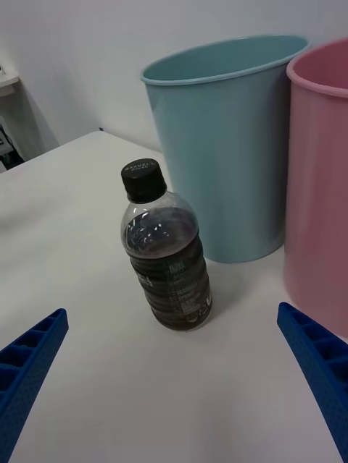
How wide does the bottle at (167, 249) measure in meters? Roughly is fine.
~0.06 meters

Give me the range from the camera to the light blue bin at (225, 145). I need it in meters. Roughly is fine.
~0.26 meters

